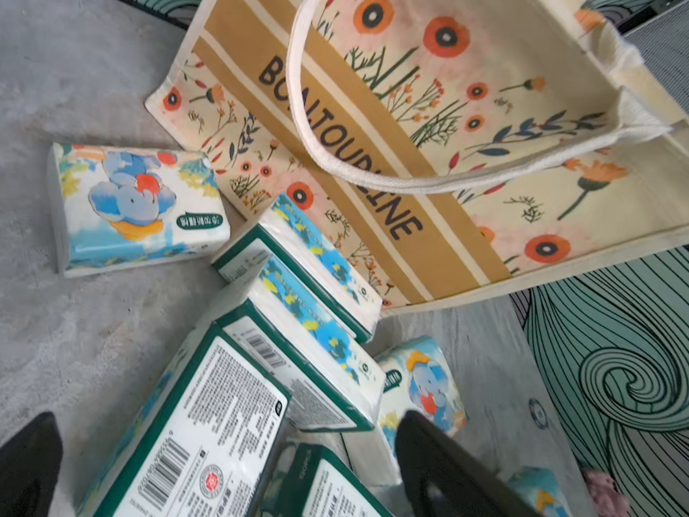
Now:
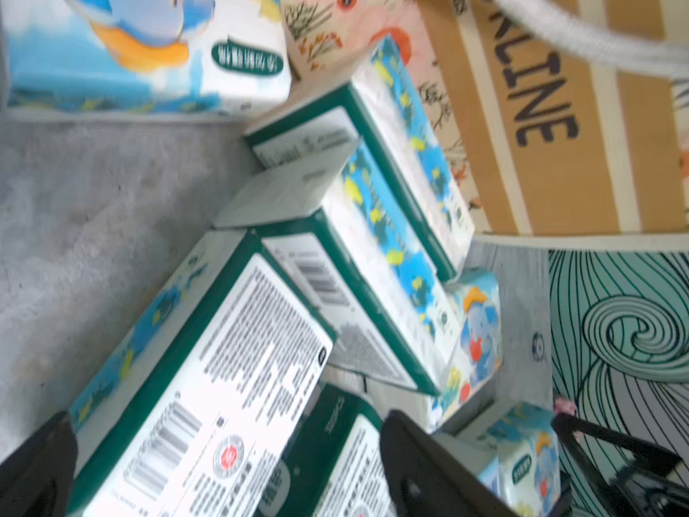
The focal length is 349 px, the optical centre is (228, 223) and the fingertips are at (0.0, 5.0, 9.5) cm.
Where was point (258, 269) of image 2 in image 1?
[219, 346]
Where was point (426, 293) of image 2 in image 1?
[344, 349]
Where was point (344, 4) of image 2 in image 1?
[265, 173]
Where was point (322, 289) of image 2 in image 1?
[267, 355]
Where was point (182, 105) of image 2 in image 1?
[164, 252]
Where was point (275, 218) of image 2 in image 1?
[226, 311]
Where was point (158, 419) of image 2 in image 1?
[158, 450]
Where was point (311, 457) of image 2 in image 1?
[290, 502]
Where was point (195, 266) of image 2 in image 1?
[181, 354]
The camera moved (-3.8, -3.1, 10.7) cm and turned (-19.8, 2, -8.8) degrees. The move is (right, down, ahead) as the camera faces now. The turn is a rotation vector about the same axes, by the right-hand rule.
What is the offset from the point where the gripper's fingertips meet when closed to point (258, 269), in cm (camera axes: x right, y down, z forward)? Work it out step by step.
In image 1: (219, 346)
Lens distortion: small
With the camera's turn undone = (219, 346) rotated by (19.8, -2, 8.8) degrees = (199, 218)
Disparity in x = 199 - 258 = -59 px
Pixels from centre = 199 - 228 = -29 px
Depth = (focal length × move right - pixels from centre × move ahead) / disparity = (349 × (-3.8) - (-29) × 10.7) / (-59) = (-1326.2 - (-310.3)) / (-59) = -1015.9 / (-59) = 17.2 cm
Right of the camera ≈ 1.5 cm
Down from the camera ≈ 2.1 cm
Offset = (right, down, depth) - fingertips = (1.5, 2.1, 17.2) - (0.0, 5.0, 9.5) = (1.5, -2.9, 7.7) cm
Between the fingers? no
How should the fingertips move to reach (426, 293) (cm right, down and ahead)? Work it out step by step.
In image 1: (344, 349)
Lens distortion: small
With the camera's turn undone = (344, 349) rotated by (19.8, -2, 8.8) degrees = (313, 237)
Disparity in x = 313 - 426 = -113 px
Pixels from centre = 313 - 228 = 85 px
Depth = (focal length × move right - pixels from centre × move ahead) / disparity = (349 × (-3.8) - 85 × 10.7) / (-113) = (-1326.2 - 909.5) / (-113) = -2235.7 / (-113) = 19.8 cm
Right of the camera ≈ 11.3 cm
Down from the camera ≈ 3.8 cm
Offset = (right, down, depth) - fingertips = (11.3, 3.8, 19.8) - (0.0, 5.0, 9.5) = (11.3, -1.2, 10.3) cm
Between the fingers? no
